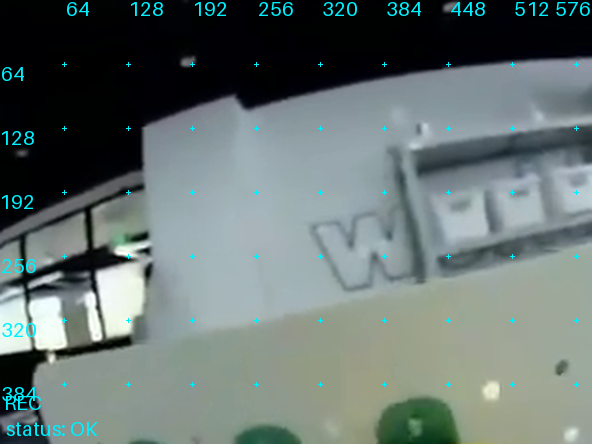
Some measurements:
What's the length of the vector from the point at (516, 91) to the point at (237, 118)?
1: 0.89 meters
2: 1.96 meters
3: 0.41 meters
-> 2: 1.96 meters
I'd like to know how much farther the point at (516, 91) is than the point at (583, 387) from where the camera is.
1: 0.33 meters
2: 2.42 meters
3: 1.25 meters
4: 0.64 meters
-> 2: 2.42 meters
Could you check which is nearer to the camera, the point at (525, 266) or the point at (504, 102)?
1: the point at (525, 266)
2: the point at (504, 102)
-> 1: the point at (525, 266)
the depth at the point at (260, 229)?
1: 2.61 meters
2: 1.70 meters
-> 1: 2.61 meters
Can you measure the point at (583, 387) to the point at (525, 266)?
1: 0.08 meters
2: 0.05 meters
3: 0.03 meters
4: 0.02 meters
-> 2: 0.05 meters
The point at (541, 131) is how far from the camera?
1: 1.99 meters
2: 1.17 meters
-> 1: 1.99 meters
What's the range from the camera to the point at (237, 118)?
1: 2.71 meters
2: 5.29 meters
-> 1: 2.71 meters
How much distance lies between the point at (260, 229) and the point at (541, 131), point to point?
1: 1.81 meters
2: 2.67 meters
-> 1: 1.81 meters
